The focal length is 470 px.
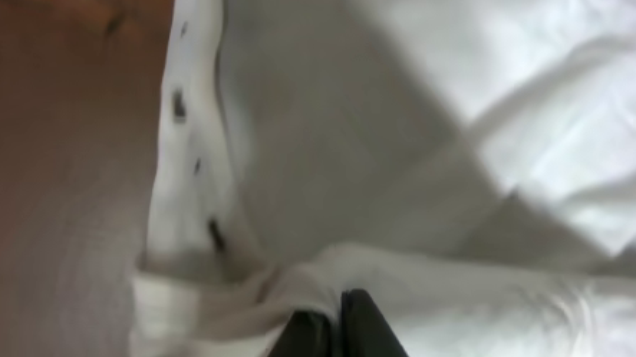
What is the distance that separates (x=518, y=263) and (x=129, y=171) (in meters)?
0.192

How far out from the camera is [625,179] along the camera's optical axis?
240mm

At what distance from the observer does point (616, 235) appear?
0.245 m

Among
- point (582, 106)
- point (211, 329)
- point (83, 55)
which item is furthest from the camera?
point (582, 106)

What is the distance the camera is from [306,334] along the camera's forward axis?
7.3 cm

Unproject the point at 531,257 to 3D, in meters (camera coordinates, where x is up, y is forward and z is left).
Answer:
(-0.041, 0.239, -0.111)

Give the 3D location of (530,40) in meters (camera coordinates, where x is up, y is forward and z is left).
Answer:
(0.065, 0.212, -0.101)

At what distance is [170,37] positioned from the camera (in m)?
0.183

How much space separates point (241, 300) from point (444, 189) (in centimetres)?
10.6

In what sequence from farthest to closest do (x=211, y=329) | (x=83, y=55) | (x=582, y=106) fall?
(x=582, y=106)
(x=211, y=329)
(x=83, y=55)

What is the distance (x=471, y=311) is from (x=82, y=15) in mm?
214

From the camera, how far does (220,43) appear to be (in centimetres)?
19.1

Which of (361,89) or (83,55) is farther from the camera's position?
(361,89)

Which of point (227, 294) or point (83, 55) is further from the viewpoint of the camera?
point (227, 294)

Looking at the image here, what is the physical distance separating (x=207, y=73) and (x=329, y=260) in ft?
0.321

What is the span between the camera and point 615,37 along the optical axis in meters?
0.217

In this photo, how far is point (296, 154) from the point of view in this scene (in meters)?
0.207

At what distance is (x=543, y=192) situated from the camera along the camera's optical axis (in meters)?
0.233

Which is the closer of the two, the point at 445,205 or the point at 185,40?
the point at 185,40

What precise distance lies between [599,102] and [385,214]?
0.123 m

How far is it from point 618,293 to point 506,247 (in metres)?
0.071

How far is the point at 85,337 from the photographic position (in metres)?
0.206

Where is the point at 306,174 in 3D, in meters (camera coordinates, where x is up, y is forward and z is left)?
(0.002, 0.210, 0.005)
